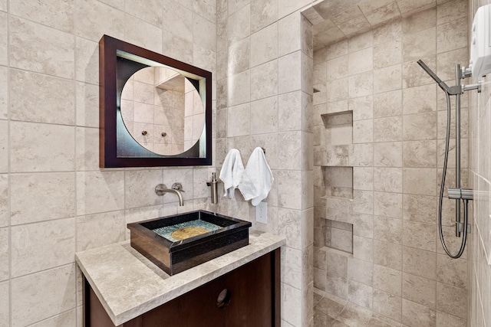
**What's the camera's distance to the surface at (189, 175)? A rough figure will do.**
Approx. 151 centimetres.

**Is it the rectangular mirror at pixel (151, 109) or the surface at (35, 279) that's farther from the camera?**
The rectangular mirror at pixel (151, 109).

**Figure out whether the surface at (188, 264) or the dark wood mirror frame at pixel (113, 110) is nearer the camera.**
The surface at (188, 264).

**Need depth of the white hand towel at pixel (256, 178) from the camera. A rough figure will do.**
Approx. 129 centimetres.

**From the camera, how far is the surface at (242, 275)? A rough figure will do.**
Approx. 112 centimetres.

